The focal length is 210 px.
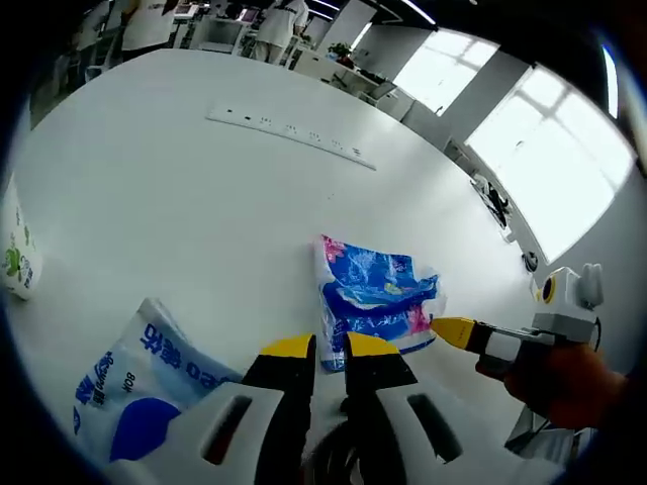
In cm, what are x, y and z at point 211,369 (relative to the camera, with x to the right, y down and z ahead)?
(-5.8, 6.3, 7.9)

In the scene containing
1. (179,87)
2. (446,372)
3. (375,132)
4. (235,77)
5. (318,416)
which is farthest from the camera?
(375,132)

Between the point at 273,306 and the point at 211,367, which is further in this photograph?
the point at 273,306

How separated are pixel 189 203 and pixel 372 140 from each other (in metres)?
0.425

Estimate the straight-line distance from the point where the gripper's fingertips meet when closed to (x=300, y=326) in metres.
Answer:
0.029

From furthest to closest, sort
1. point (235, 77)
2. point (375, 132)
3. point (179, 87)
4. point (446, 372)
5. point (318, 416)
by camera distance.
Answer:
1. point (375, 132)
2. point (235, 77)
3. point (179, 87)
4. point (446, 372)
5. point (318, 416)

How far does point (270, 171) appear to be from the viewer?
220mm

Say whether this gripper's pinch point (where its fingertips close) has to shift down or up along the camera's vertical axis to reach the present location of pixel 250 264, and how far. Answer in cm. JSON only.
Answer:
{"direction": "up", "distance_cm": 3.3}

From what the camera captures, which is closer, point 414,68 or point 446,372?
point 446,372

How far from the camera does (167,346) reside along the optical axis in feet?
0.254

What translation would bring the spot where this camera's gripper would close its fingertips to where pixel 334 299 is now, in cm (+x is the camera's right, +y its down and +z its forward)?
(0.5, -1.2, 1.2)

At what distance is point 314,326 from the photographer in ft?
0.486

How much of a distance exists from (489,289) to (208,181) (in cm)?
51.5

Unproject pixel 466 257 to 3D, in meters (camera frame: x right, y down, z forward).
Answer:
(0.273, 0.032, 0.364)

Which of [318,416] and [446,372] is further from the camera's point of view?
[446,372]

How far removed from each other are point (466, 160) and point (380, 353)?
239.6 centimetres

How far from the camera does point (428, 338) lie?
0.607ft

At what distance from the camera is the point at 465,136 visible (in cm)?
209.3

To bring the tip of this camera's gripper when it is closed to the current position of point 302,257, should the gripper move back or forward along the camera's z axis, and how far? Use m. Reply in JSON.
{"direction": "forward", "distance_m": 0.055}

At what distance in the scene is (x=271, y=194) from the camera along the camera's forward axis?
20.2 cm

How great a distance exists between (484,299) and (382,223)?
266 mm

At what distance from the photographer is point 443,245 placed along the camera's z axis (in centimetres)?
33.1

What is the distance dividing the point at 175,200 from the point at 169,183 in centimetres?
2.3

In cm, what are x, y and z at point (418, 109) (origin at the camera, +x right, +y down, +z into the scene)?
(62.4, -93.3, 121.3)

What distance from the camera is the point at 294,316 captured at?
0.477 feet

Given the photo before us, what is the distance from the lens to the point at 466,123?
2.056 m

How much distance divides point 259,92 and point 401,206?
363 mm
